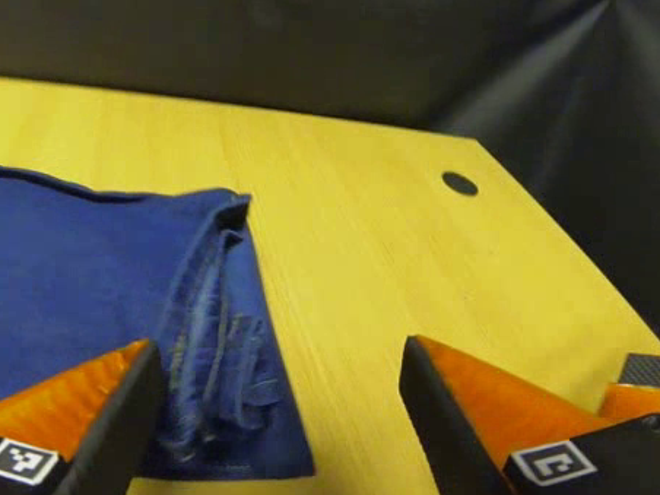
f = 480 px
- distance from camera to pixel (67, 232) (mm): 304
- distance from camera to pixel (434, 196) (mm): 539
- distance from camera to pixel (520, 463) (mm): 84
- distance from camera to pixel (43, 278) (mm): 266
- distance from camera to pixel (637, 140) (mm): 631
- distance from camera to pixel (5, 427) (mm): 89
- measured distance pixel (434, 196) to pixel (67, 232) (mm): 397
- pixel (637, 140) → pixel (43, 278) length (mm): 810
